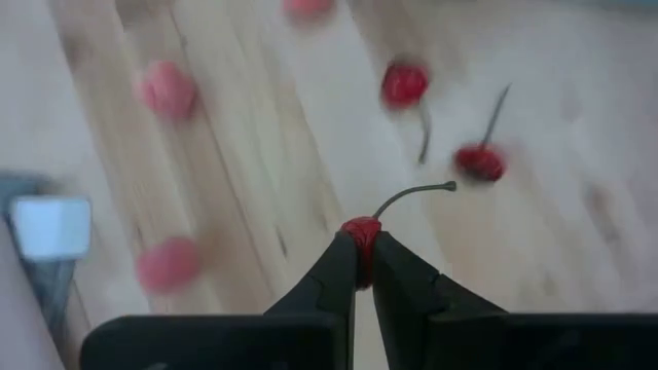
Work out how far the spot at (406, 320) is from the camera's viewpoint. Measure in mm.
74 mm
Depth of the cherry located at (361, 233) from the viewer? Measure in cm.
11 cm
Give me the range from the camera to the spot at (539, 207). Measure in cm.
17 cm
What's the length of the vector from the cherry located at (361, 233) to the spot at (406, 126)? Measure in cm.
9 cm
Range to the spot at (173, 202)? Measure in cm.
20 cm
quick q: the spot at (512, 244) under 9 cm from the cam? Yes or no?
no
